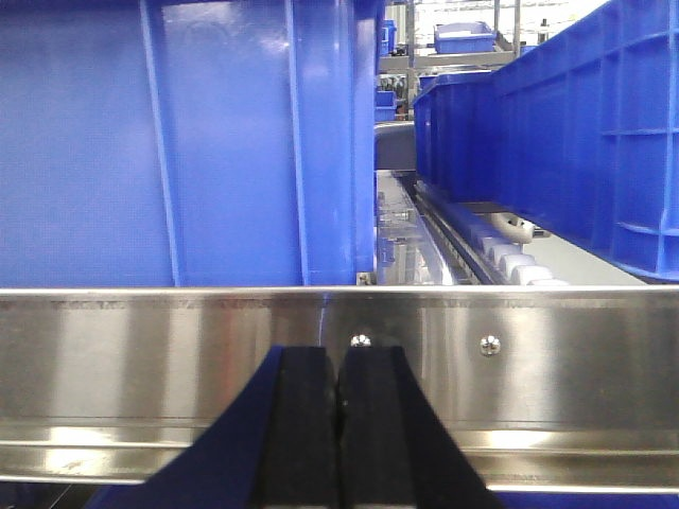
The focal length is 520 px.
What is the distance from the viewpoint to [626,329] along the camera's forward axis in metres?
0.24

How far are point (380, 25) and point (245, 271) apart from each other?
145mm

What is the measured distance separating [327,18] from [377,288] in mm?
127

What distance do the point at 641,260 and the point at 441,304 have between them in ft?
0.46

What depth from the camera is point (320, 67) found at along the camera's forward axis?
0.24 metres

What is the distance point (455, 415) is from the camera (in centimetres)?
24.7

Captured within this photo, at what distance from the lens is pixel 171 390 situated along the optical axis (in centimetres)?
25.5

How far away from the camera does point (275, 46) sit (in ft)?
0.81

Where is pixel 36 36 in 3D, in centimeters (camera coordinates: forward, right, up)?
(23.2, -12.8, 8.6)

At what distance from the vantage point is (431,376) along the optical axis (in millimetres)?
247

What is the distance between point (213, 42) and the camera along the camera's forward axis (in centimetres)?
25.0

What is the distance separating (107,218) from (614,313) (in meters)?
0.24

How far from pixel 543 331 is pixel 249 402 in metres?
0.19

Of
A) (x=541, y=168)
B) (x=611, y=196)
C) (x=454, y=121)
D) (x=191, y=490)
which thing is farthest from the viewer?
(x=454, y=121)

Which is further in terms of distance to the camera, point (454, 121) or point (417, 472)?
point (454, 121)

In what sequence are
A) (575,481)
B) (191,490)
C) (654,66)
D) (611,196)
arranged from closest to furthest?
1. (191,490)
2. (575,481)
3. (654,66)
4. (611,196)

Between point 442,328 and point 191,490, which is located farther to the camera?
point 442,328

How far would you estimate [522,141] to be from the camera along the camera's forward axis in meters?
0.53

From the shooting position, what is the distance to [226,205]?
26.2 cm

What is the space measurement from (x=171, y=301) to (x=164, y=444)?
7.0cm

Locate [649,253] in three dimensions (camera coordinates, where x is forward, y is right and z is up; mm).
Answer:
(294, 179, -12)

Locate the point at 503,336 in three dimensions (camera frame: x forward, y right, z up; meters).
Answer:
(0.242, 0.081, -0.048)
